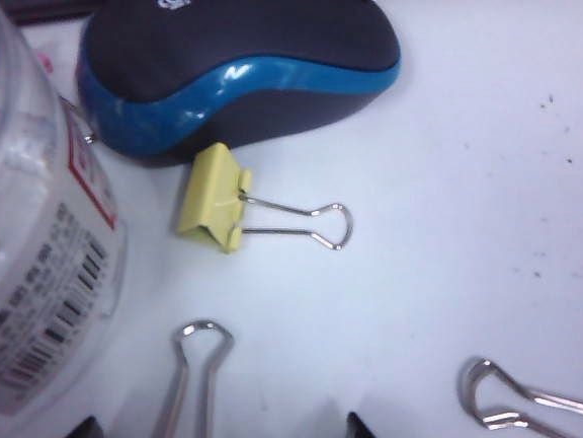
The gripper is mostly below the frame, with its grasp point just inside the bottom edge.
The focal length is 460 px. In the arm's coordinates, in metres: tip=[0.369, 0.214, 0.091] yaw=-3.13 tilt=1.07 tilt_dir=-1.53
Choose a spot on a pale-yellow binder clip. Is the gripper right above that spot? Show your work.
Pale-yellow binder clip: at (216, 200)
Where the gripper would land: (237, 433)
Offset right in the picture ≈ -0.006 m
Offset up in the picture ≈ 0.056 m
Picture right, in the arm's axes = (cos(yaw), sin(yaw)) = (cos(-3.13), sin(-3.13)) = (-1.000, -0.012)
Picture up, in the arm's axes = (-sin(yaw), cos(yaw)) = (0.012, -1.000)
Move = offset right × picture right + offset up × picture up = -0.006 × (-1.000, -0.012) + 0.056 × (0.012, -1.000) = (0.007, -0.056) m
Goal = tip + move = (0.369, 0.214) + (0.007, -0.056) = (0.376, 0.158) m
Length of the move = √(0.007² + (-0.056)²) = 0.056 m
Lined up (within 0.02 m)? 0.056 ≥ 0.02, so no
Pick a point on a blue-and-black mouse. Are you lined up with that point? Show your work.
Blue-and-black mouse: at (179, 76)
Where the gripper would land: (237, 433)
Offset right in the picture ≈ -0.014 m
Offset up in the picture ≈ 0.080 m
Picture right, in the arm's axes = (cos(yaw), sin(yaw)) = (cos(-3.13), sin(-3.13)) = (-1.000, -0.012)
Picture up, in the arm's axes = (-sin(yaw), cos(yaw)) = (0.012, -1.000)
Move = offset right × picture right + offset up × picture up = -0.014 × (-1.000, -0.012) + 0.080 × (0.012, -1.000) = (0.015, -0.080) m
Goal = tip + move = (0.369, 0.214) + (0.015, -0.080) = (0.384, 0.134) m
Length of the move = √(0.015² + (-0.080)²) = 0.081 m
Lined up (within 0.02 m)? 0.081 ≥ 0.02, so no
